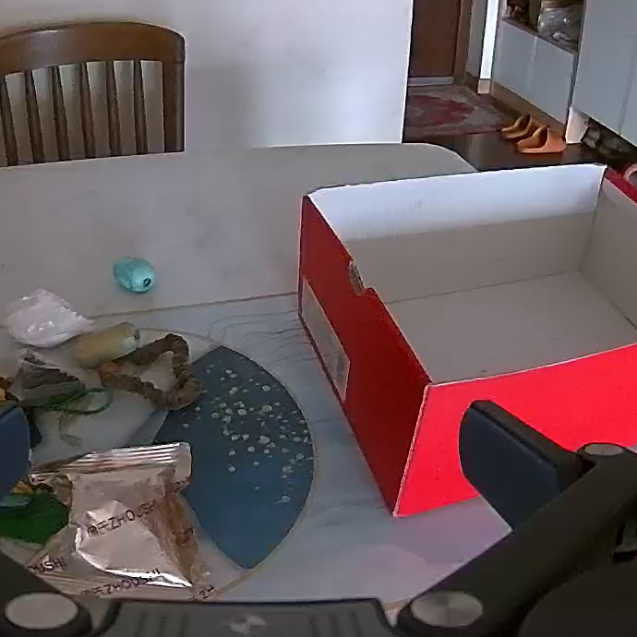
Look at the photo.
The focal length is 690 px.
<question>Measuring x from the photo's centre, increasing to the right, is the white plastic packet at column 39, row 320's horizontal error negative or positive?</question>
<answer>negative</answer>
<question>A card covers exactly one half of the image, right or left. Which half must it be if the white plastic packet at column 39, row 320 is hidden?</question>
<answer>left</answer>
